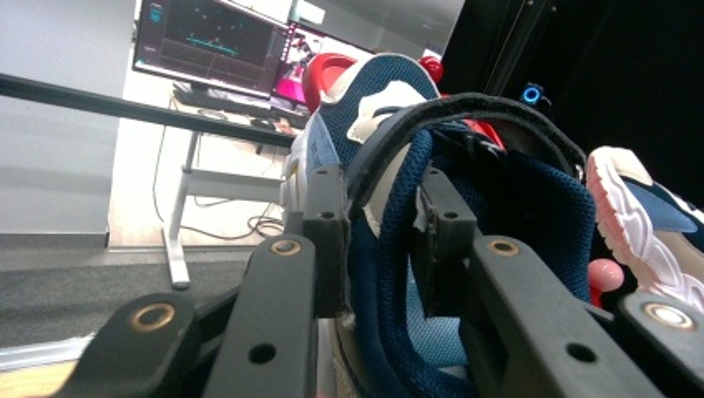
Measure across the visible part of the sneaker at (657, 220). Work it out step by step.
True span ≈ 7.5 cm
Endpoints: (622, 261), (676, 198)
Apparent span = √((676 − 622)² + (261 − 198)²) = 83 px
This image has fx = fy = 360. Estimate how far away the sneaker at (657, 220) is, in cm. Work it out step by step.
Depth = focal length × true span ÷ apparent span = 360 × 7.5 ÷ 83 = 32.5 cm
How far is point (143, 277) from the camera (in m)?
1.482
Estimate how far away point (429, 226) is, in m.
0.085
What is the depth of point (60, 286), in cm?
129.9
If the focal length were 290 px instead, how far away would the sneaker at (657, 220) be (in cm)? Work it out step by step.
Depth = focal length × true span ÷ apparent span = 290 × 7.5 ÷ 83 = 26.2 cm
